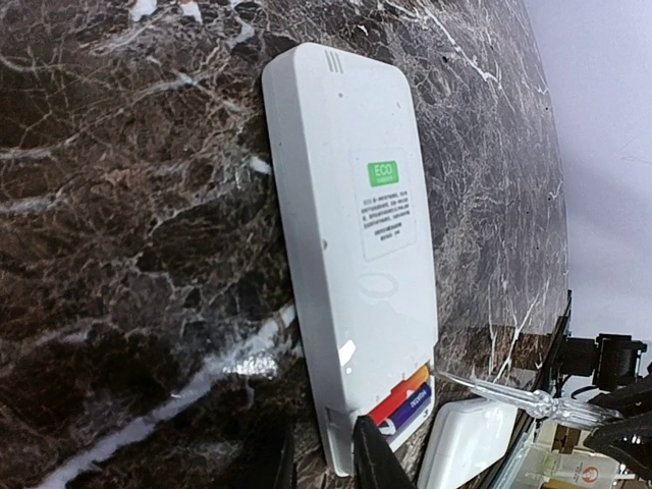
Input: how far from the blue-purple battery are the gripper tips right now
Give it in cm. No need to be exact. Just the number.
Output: 5
